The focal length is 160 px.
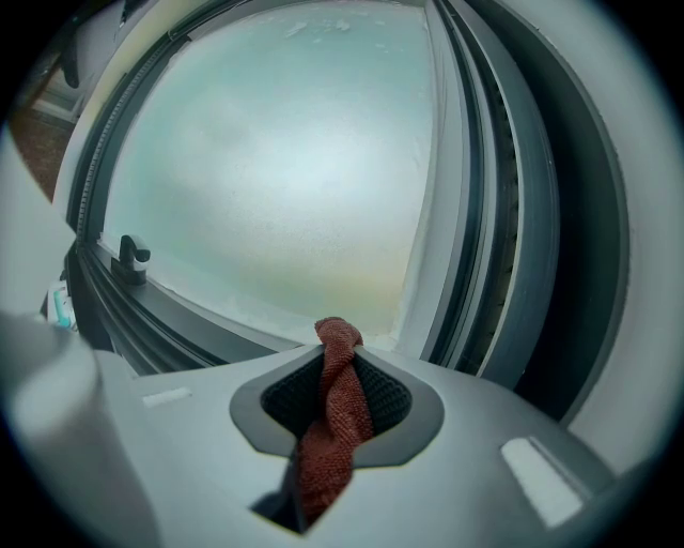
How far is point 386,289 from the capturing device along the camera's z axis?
0.445 ft

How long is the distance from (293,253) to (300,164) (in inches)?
3.33

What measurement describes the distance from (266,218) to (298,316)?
0.095 m

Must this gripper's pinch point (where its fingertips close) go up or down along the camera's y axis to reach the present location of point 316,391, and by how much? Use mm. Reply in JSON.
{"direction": "down", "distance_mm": 20}

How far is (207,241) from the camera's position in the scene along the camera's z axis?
144 millimetres

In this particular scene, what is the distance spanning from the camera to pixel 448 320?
0.080 m

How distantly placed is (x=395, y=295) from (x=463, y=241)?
7.2 cm

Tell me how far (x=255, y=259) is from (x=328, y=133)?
14.2 centimetres

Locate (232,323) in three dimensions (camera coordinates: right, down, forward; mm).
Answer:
(-113, 57, 144)

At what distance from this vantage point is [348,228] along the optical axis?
135 millimetres

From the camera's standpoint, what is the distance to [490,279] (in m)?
0.061

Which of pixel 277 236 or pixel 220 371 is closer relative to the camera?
pixel 220 371

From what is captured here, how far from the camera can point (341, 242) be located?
0.137 metres

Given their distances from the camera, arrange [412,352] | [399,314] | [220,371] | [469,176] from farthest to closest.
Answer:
[399,314]
[412,352]
[469,176]
[220,371]

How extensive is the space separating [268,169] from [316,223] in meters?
0.076

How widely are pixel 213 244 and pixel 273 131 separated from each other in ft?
0.447

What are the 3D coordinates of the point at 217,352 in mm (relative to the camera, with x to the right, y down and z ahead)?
(-99, 67, 102)

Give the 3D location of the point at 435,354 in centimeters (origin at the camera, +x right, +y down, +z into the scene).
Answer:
(5.4, 5.0, 8.0)

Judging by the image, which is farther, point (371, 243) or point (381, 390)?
point (371, 243)

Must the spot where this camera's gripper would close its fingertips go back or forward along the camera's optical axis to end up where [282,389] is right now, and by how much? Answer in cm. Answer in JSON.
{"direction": "back", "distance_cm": 5.1}

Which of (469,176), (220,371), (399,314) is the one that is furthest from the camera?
(399,314)

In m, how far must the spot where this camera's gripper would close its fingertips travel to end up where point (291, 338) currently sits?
0.057

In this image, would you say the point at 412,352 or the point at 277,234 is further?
the point at 277,234

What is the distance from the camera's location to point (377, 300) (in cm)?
13.7

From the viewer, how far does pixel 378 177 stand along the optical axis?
0.430ft

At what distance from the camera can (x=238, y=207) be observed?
0.459 ft

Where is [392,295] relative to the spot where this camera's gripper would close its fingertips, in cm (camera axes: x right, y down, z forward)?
(5.1, -2.9, 2.9)
